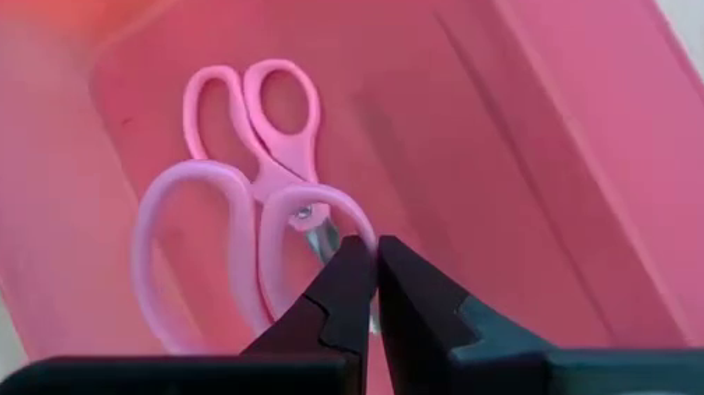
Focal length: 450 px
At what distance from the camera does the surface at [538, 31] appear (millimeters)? 159 mm
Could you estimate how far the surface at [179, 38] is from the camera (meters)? 0.185 m
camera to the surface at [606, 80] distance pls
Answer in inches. 6.2 in
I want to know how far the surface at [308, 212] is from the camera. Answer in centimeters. 17.0 cm
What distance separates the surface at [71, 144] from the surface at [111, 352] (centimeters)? 8.5 cm
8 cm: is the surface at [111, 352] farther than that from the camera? yes
